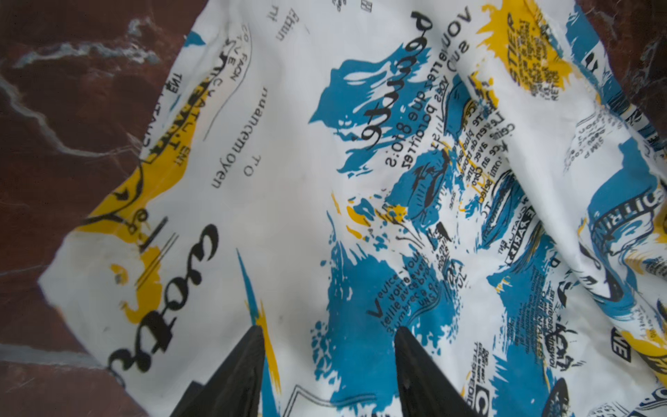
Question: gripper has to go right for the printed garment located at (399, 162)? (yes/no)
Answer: Yes

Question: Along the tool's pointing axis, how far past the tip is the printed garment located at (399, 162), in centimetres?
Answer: 6.6 cm.

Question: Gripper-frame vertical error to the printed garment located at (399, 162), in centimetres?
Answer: 5.0 cm up.

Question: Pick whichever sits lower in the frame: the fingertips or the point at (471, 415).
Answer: The point at (471, 415).

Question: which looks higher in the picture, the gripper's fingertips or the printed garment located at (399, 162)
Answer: The printed garment located at (399, 162).

